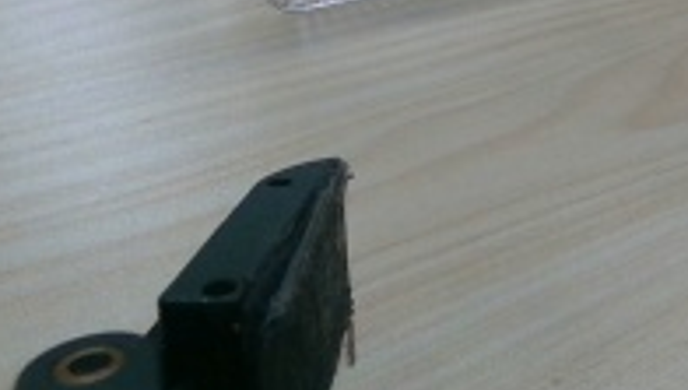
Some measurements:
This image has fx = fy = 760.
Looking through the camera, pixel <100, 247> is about 17.4 cm away.
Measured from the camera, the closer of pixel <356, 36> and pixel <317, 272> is pixel <317, 272>.
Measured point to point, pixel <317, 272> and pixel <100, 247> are 9.9 cm apart.
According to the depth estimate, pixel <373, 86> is 21.9 cm from the camera.
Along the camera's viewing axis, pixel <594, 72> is 22.5 cm out.
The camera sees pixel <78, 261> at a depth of 17.1 cm.
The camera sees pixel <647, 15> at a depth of 25.2 cm.
